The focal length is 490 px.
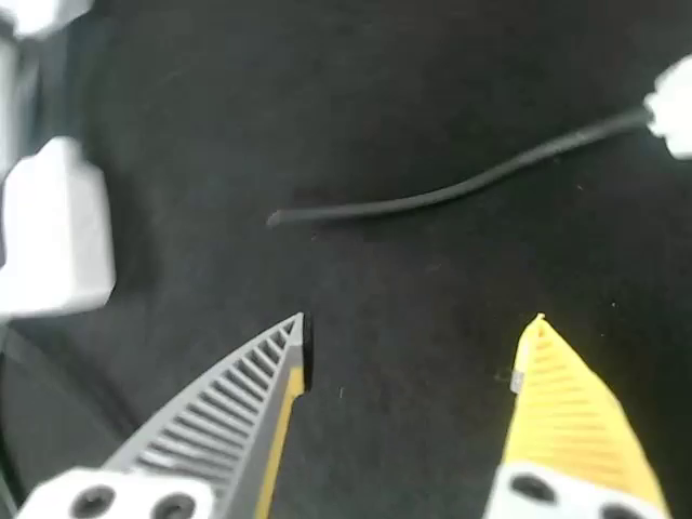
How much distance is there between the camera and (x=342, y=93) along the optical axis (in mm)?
185

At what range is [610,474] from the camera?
75 mm

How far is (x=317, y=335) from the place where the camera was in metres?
0.18

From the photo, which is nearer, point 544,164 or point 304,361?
point 304,361

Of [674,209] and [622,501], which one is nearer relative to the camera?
[622,501]

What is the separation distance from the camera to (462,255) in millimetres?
178

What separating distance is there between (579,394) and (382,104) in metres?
0.12

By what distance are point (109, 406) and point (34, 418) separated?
34 mm

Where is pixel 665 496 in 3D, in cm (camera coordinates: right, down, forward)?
(11.4, 8.3, 16.7)

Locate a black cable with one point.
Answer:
(433, 197)

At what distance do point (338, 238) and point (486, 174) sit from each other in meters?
0.06

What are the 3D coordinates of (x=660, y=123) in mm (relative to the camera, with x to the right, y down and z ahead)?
(112, -45, 170)

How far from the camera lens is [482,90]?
0.18 meters

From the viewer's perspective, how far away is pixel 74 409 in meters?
0.20

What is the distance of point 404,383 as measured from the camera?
0.591 feet

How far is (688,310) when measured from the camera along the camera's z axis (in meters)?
0.17

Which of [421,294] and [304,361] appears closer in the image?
[304,361]

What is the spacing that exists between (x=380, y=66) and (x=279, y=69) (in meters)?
0.04
